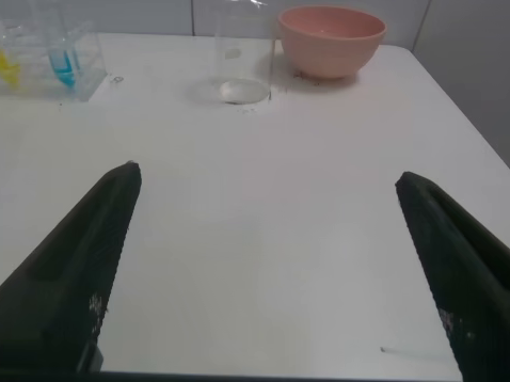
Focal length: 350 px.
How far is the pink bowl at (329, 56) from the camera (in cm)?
45.4
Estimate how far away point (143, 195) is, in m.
0.317
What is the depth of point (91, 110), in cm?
42.6
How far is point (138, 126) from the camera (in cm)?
40.2
